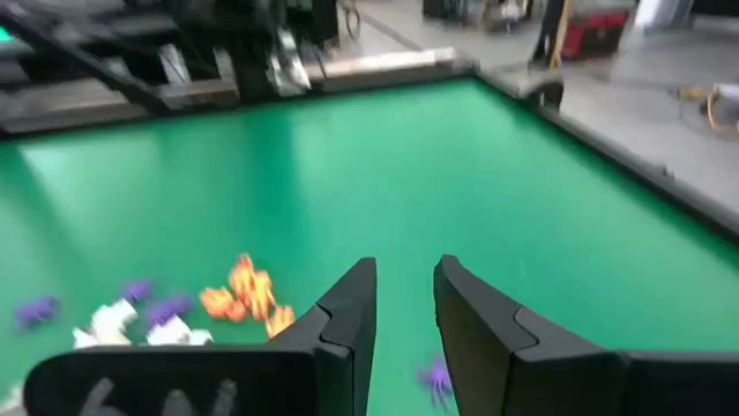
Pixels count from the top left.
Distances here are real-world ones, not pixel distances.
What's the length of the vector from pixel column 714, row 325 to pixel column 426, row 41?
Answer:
about 3.787 m
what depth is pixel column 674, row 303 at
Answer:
about 0.278 m
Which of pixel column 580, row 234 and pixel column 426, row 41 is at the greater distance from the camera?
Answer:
pixel column 426, row 41
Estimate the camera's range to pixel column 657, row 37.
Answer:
about 3.834 m
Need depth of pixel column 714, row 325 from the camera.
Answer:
about 0.262 m
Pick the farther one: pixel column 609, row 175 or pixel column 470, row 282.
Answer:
pixel column 609, row 175
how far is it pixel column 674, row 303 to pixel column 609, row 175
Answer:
about 0.174 m
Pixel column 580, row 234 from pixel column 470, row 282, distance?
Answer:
about 0.302 m
